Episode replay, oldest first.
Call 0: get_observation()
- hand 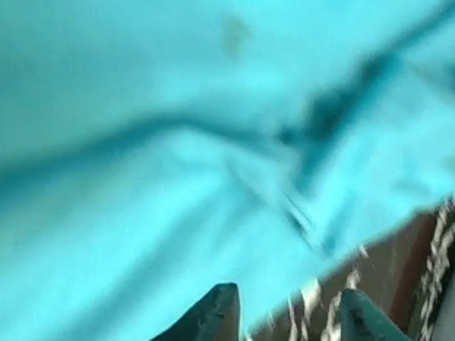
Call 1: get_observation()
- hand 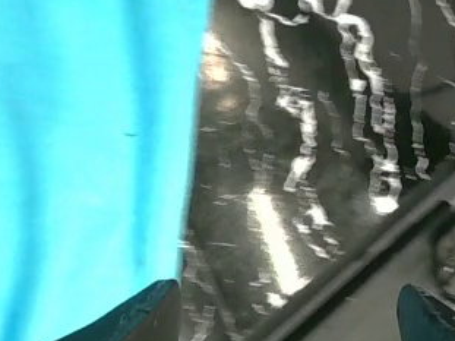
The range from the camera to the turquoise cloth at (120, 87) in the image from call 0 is 158 mm.
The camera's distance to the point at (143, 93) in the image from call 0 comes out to 164 mm.
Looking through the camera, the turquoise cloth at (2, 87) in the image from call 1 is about 209 mm away.
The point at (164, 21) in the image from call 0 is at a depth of 159 mm.
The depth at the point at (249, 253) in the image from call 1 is 314 mm.
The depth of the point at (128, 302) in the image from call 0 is 187 mm.
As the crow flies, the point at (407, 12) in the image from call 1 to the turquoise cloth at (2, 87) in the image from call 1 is 225 mm.
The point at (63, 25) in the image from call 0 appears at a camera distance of 140 mm.
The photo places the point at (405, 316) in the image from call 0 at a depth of 414 mm.
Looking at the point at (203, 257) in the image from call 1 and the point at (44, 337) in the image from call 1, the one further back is the point at (203, 257) in the image from call 1.
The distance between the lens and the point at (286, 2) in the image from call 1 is 276 mm.
